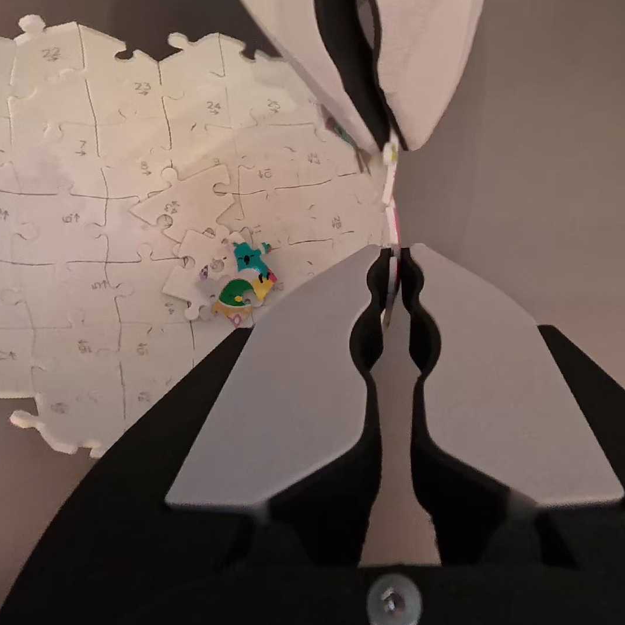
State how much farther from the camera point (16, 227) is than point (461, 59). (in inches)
About 2.9 inches.
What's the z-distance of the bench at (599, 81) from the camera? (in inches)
The bench at (599, 81) sits about 7.6 inches away.
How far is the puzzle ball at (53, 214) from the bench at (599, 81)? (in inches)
The distance is about 9.2 inches.
